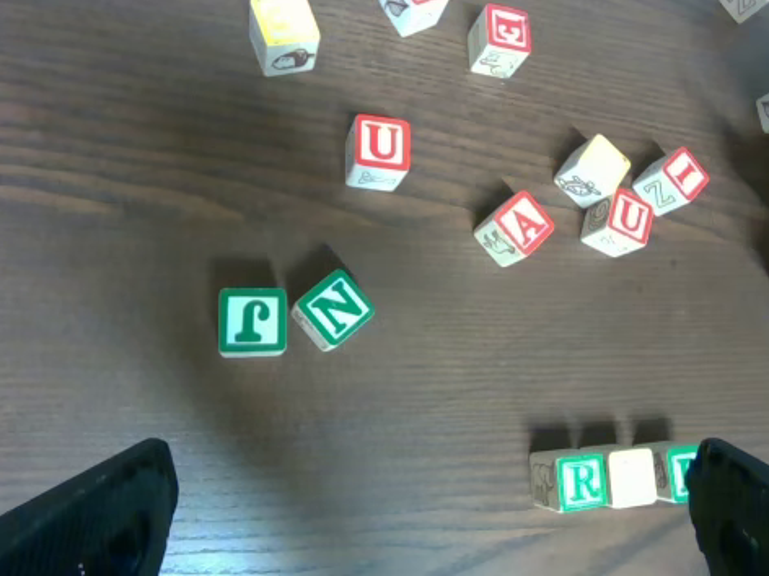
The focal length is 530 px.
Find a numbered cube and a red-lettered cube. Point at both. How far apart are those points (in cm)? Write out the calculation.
Numbered cube: at (251, 318), depth: about 24.6 cm
Red-lettered cube: at (378, 147), depth: about 28.4 cm
Offset in the image plane: about 10.5 cm
Depth offset = 28.4 - 24.6 = 3.8 cm
Total distance = sqrt(offset in the image plane^2 + depth offset^2) = sqrt(10.5^2 + 3.8^2) = 11.2 cm
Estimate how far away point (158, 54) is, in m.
0.286
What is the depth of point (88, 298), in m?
0.252
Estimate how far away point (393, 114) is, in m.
0.325
